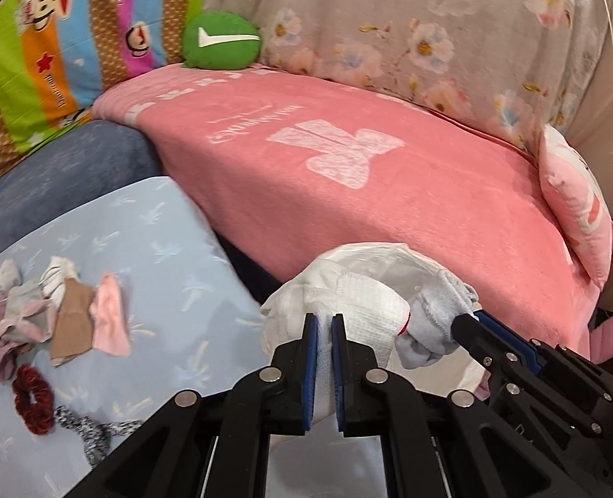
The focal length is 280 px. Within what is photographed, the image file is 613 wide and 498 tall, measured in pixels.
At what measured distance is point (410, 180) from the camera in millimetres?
464

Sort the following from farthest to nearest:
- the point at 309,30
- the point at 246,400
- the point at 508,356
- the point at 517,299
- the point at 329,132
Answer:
the point at 309,30, the point at 329,132, the point at 517,299, the point at 508,356, the point at 246,400

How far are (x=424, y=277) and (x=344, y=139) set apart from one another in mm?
328

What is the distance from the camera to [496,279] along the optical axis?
1.080 feet

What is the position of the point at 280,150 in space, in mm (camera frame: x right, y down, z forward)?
(-48, -173, 463)

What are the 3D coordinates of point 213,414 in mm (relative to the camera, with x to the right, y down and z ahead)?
(-28, 48, 67)

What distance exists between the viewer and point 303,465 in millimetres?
192

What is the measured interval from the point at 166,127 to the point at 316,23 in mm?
691

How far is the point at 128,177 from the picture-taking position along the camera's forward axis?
619 mm

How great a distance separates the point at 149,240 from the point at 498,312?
1.716 feet

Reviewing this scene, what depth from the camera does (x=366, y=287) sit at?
0.446ft

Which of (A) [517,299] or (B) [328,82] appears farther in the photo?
(B) [328,82]

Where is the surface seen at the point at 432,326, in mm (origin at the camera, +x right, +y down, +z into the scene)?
(76, 48, 152)

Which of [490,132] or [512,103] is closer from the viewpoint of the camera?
[512,103]

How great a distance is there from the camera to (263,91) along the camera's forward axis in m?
0.72

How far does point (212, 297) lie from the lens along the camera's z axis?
306mm

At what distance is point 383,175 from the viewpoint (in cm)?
46.0

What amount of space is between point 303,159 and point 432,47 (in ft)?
2.15

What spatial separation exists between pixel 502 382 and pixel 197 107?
2.462 ft

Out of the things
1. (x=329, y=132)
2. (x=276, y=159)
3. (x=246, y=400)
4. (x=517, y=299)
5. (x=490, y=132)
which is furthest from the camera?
(x=490, y=132)

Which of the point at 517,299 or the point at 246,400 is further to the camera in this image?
the point at 517,299

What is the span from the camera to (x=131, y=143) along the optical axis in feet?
1.96

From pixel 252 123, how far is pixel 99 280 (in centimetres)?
43.1
